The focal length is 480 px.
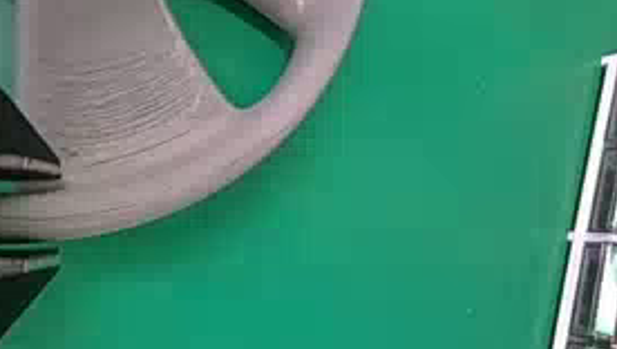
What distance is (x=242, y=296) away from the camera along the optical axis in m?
0.237

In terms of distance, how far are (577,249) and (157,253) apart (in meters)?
0.344

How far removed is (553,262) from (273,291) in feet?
0.867

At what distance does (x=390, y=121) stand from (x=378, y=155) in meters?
0.023

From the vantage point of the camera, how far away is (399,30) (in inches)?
12.51

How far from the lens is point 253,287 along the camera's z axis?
24.1 centimetres

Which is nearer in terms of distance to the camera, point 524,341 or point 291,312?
point 291,312

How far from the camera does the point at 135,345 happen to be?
203mm

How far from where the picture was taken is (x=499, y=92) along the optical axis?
375 millimetres

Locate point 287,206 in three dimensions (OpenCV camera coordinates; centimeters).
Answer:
(-1.2, 1.7, 25.7)

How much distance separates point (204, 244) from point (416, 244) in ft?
0.487

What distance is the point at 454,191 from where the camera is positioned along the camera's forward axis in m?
0.340

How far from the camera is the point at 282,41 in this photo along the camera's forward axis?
0.252 metres

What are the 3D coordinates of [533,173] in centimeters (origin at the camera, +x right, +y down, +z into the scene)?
(17.2, 0.0, 39.4)

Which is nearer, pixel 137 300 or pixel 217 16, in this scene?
pixel 137 300

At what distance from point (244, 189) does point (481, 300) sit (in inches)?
8.12

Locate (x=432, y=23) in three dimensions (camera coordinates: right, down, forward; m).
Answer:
(0.080, -0.098, 0.336)

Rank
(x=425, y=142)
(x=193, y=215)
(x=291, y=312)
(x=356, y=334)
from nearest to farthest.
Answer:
(x=193, y=215) → (x=291, y=312) → (x=356, y=334) → (x=425, y=142)

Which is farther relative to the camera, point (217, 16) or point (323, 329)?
point (323, 329)

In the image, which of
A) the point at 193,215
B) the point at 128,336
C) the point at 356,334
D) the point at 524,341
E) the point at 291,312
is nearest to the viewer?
the point at 128,336

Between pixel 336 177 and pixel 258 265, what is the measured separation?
0.230 feet

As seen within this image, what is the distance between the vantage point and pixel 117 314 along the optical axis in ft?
0.654

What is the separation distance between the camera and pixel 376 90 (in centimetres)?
30.2
